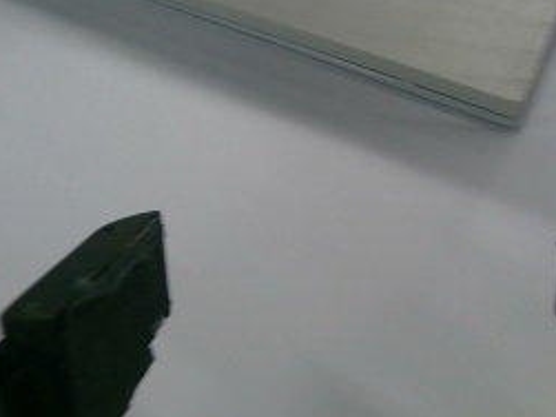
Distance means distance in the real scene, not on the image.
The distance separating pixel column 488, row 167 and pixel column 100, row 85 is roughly 20.6 centimeters.
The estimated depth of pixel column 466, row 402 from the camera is 15.1 centimeters.
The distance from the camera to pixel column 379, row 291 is 17.8 centimeters.
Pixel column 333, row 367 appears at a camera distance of 16.4 centimeters.
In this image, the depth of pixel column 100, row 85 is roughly 27.2 centimeters.
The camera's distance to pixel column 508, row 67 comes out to 22.0 centimeters.
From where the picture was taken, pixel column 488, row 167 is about 20.5 centimeters away.
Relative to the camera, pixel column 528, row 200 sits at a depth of 19.2 centimeters.
